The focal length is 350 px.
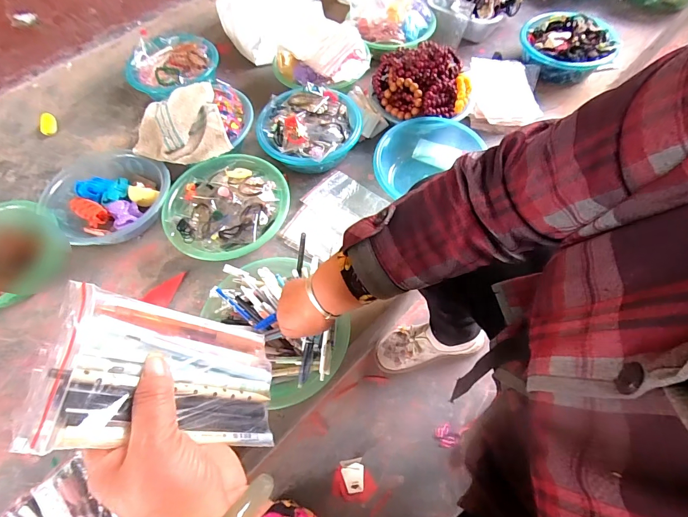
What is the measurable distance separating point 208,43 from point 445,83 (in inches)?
25.07

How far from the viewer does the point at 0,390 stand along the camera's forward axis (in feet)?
1.951

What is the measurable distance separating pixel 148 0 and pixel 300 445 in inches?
54.66

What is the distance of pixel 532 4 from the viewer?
3.406 ft

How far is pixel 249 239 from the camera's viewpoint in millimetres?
659

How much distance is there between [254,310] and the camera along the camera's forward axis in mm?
549

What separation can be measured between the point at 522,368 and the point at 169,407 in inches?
10.93

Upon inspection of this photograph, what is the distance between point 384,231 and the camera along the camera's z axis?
35.7 centimetres

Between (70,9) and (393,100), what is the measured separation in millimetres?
994

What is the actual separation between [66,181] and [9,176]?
0.231m

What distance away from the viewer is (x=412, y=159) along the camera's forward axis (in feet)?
2.563

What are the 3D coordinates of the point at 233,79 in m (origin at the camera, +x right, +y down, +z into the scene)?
(-0.321, -0.520, 1.002)

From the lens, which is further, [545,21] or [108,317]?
[545,21]

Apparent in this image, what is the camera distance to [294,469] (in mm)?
679

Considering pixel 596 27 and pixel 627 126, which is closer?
pixel 627 126

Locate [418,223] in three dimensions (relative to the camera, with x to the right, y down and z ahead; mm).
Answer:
(75, -35, 347)

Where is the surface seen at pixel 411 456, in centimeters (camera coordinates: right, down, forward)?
(13.3, 38.6, 68.3)

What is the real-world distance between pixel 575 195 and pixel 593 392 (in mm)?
132

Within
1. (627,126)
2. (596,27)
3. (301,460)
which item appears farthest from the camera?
(596,27)

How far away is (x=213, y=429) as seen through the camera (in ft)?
0.845

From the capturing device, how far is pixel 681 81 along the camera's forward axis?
185mm

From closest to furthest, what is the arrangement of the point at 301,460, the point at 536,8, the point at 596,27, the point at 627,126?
the point at 627,126 → the point at 301,460 → the point at 596,27 → the point at 536,8

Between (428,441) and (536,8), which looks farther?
(536,8)
